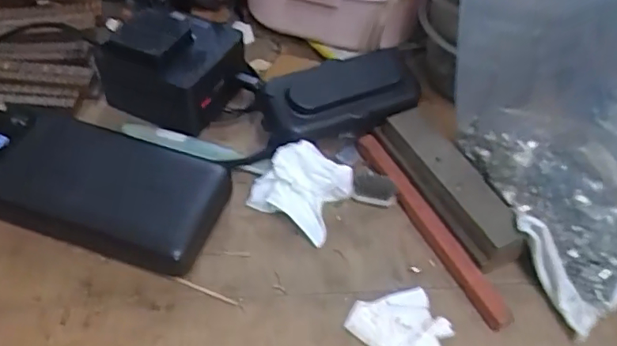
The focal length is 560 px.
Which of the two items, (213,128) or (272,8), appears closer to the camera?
(213,128)

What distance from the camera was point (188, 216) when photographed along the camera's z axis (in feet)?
1.015

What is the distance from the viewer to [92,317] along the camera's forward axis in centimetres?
29.1

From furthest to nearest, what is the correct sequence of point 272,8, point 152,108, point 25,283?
point 272,8 → point 152,108 → point 25,283

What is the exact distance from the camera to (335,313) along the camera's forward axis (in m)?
0.304

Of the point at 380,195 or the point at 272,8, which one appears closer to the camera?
the point at 380,195

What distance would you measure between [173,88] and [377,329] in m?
0.190

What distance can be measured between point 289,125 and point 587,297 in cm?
19.9

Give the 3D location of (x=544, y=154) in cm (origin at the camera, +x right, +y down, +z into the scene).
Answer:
(15.4, -1.2, 36.3)

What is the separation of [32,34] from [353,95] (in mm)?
254

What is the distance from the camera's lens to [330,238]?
33.3cm

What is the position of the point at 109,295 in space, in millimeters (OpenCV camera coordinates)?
(-108, 67, 301)

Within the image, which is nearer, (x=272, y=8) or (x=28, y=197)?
(x=28, y=197)

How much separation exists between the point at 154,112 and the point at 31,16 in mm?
157

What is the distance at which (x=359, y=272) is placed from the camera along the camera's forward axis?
32.2cm

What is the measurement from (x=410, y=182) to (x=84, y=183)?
19.7cm

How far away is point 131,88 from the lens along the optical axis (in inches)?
14.04

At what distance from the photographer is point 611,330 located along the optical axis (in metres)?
0.303

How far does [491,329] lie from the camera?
30.4cm

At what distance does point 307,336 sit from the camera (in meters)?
0.293

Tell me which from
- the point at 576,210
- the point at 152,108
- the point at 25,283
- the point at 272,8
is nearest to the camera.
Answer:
the point at 25,283

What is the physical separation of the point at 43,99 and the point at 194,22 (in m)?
0.117

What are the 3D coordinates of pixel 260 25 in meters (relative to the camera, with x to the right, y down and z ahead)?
(-0.040, -0.122, 0.460)
